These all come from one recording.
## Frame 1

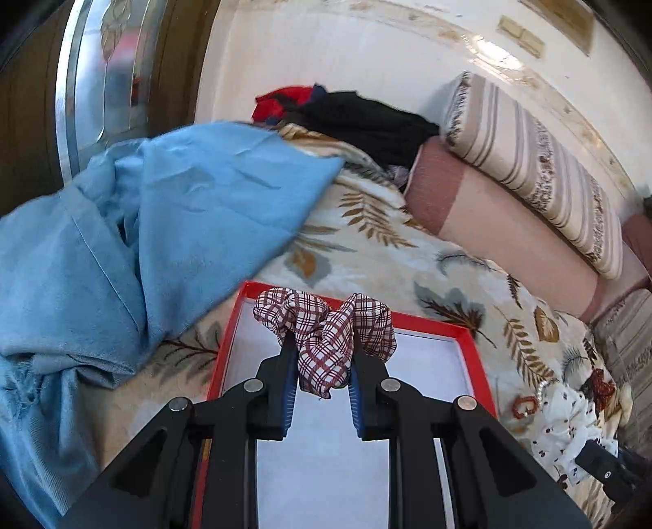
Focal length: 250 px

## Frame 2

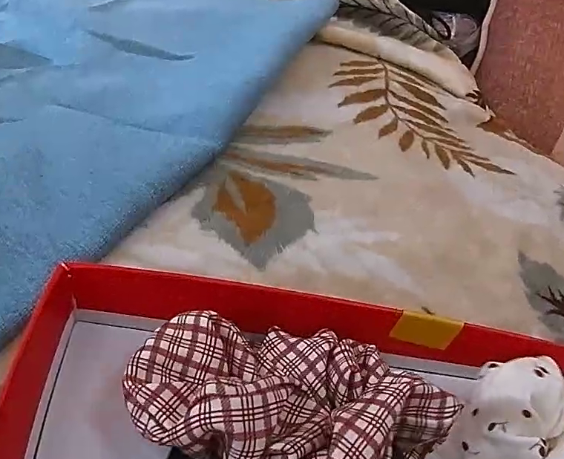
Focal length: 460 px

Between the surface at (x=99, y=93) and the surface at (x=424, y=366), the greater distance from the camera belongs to the surface at (x=99, y=93).
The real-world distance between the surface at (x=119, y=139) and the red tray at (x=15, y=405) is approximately 6.0 inches.
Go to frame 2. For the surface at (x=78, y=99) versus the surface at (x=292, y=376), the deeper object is the surface at (x=78, y=99).
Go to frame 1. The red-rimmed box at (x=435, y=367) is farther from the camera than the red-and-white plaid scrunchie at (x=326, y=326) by 5.4 inches.
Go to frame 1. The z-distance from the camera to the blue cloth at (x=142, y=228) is 7.7 inches.
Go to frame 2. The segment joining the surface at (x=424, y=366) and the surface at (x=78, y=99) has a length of 9.3 inches.
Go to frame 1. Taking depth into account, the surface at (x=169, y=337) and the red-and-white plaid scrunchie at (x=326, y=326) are 5.9 inches apart.
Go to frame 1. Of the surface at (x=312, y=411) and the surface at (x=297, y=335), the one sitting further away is the surface at (x=312, y=411).
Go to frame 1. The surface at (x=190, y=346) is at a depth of 7.2 inches.
